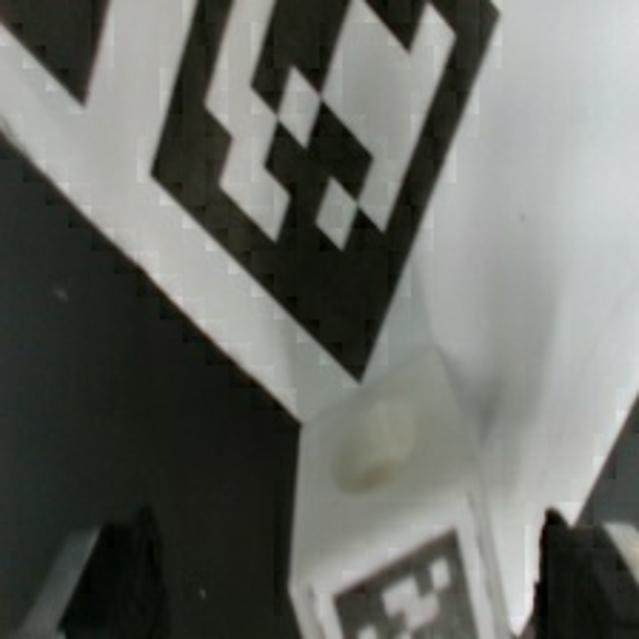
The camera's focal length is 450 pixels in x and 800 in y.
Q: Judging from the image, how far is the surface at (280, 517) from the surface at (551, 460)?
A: They're about 0.059 metres apart.
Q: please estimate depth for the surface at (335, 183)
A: Looks like 0.087 metres.
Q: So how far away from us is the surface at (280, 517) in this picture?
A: 0.101 metres, roughly.
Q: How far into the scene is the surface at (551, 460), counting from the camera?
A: Around 0.098 metres.
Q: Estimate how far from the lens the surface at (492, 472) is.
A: Its depth is about 0.098 metres.
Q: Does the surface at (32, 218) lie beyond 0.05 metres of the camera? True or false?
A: true
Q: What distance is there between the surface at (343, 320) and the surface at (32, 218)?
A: Roughly 0.063 metres.
